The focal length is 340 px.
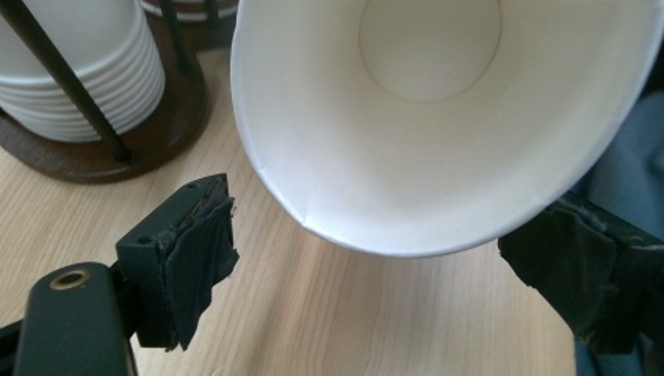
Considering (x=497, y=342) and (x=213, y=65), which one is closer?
(x=497, y=342)

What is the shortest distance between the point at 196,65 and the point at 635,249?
214mm

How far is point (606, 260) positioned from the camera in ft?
0.212

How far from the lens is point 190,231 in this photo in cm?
7.4

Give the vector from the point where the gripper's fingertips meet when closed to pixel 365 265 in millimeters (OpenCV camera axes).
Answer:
(8, 40, 74)

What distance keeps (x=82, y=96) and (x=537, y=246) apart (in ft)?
0.516

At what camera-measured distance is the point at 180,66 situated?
7.72 inches

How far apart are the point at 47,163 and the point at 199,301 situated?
0.468ft

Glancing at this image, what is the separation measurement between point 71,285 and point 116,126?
0.133 metres

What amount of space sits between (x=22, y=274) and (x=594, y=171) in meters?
0.345

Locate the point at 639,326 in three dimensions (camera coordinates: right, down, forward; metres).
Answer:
(0.059, 0.026, 0.065)

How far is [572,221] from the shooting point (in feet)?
0.235

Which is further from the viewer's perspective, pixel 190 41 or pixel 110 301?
pixel 190 41

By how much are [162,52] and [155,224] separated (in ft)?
0.555

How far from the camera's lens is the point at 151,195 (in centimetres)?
17.9

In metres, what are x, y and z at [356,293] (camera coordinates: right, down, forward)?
(0.013, 0.055, 0.178)

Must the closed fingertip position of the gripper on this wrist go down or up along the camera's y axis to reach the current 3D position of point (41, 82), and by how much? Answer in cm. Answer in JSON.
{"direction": "up", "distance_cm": 4.3}

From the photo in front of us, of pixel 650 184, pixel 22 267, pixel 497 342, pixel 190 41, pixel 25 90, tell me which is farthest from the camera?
pixel 650 184

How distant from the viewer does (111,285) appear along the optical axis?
0.062 metres

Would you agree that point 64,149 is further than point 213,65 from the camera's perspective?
No

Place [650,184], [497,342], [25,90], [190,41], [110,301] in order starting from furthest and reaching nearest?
1. [650,184]
2. [190,41]
3. [497,342]
4. [25,90]
5. [110,301]

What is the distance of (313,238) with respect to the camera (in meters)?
0.186

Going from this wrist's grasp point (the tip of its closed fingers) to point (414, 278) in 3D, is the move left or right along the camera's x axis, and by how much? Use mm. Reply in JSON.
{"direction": "right", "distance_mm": 35}

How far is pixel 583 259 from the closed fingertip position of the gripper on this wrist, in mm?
61

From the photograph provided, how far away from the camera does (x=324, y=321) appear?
17.0 cm

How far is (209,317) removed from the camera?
161 mm

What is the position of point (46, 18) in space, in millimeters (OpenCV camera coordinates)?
(-99, -59, 117)
